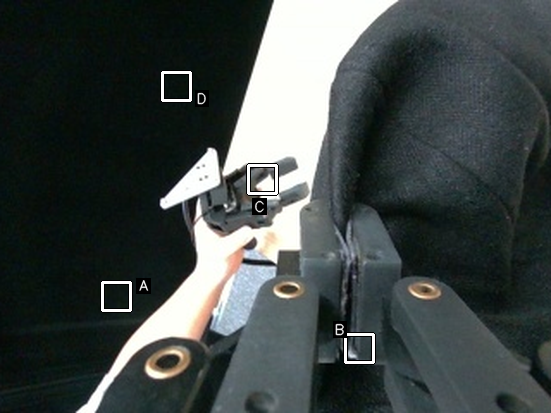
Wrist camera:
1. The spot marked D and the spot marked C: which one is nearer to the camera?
spot marked C
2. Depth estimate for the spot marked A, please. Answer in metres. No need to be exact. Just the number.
1.5
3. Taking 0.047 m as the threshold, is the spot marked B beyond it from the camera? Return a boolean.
true
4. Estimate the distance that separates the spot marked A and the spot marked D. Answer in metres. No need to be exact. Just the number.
0.8
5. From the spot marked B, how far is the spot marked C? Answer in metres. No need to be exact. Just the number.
0.4
